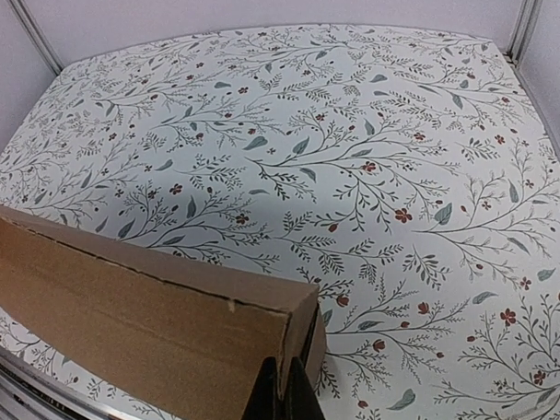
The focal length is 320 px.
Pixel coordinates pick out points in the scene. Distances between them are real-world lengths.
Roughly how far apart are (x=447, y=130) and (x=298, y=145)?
208mm

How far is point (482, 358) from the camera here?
9.29 inches

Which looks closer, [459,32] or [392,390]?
[392,390]

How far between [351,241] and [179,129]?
30.5cm

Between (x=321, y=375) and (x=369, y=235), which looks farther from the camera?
(x=369, y=235)

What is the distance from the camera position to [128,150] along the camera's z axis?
0.448 m

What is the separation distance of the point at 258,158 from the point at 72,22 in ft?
2.269

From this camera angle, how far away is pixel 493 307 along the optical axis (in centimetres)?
25.9

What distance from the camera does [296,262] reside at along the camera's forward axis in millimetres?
319

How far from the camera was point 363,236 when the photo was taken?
0.322 m

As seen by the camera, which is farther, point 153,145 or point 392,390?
point 153,145

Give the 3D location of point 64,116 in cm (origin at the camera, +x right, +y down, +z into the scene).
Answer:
(-46.9, -20.3, 55.0)

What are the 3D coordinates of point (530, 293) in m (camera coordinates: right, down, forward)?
(0.270, 0.090, 0.255)

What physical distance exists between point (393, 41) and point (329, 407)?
0.585 meters

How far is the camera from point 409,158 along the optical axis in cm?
36.5

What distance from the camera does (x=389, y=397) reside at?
0.775ft

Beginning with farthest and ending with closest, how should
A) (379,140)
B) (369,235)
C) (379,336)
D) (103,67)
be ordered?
(103,67), (379,140), (369,235), (379,336)

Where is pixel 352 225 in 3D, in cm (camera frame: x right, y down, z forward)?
(7.7, 1.6, 33.0)

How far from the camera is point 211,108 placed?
46.6cm

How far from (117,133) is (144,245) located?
9.49 inches

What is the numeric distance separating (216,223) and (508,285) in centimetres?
33.4

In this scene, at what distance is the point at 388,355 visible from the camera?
0.257m

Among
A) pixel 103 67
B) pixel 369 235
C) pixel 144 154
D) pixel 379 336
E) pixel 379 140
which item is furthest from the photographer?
pixel 103 67
